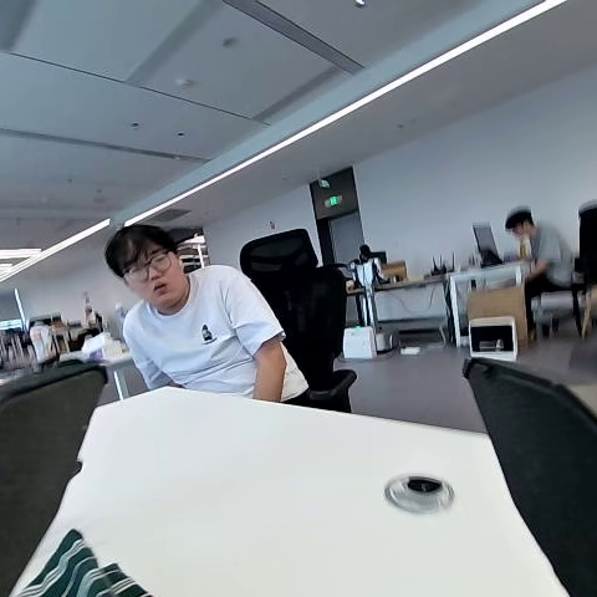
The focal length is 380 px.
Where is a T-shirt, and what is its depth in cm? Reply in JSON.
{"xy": [200, 347], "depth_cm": 106.0}
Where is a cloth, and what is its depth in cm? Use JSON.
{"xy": [71, 572], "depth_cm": 29.2}
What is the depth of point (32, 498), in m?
0.073
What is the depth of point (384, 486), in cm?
35.3
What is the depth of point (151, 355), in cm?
110.5
